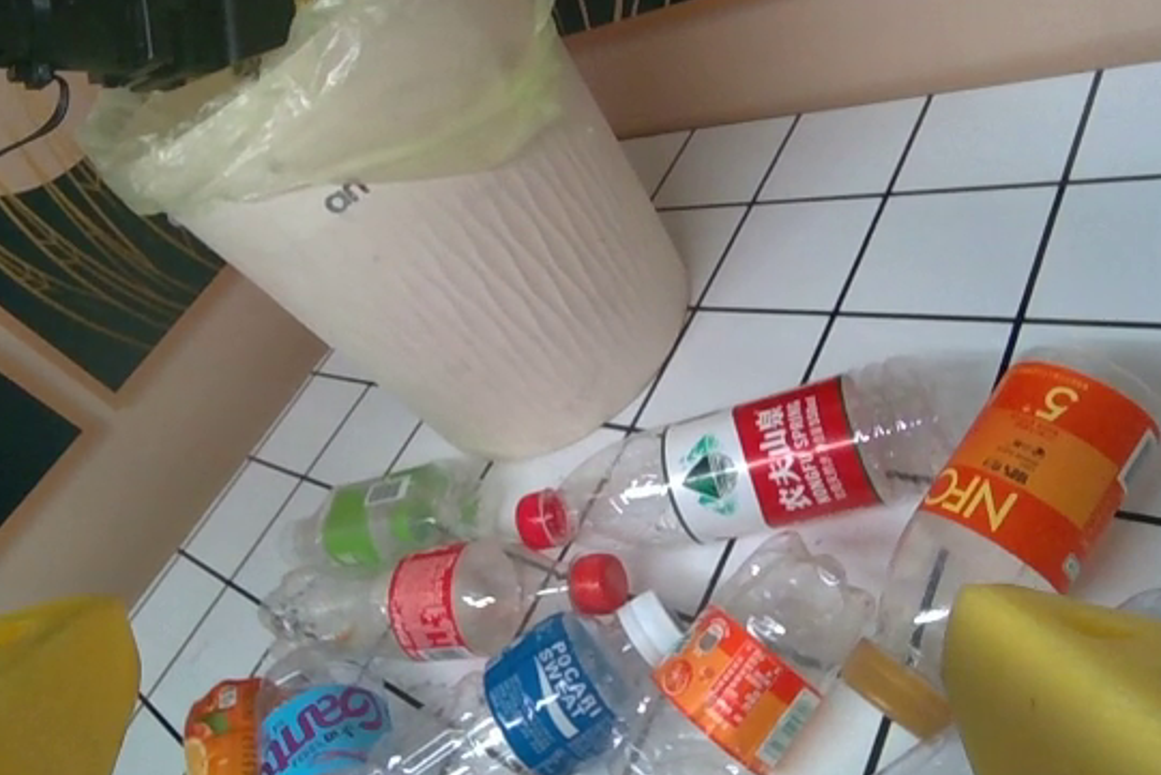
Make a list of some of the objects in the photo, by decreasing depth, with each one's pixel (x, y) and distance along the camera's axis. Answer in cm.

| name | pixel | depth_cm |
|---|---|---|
| plastic bottle | [378, 522] | 52.1 |
| plastic bottle | [456, 600] | 43.9 |
| plastic bottle | [870, 434] | 36.8 |
| plastic bottle | [1046, 466] | 31.2 |

